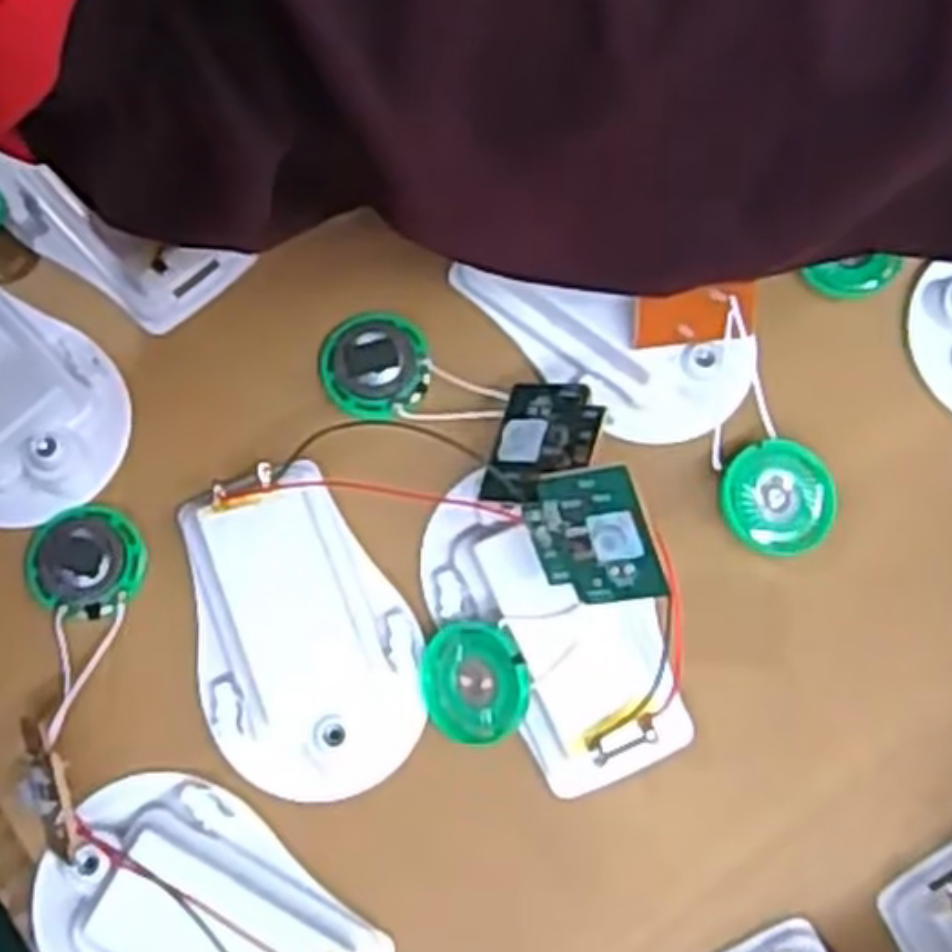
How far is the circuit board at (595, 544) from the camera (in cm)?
28.3
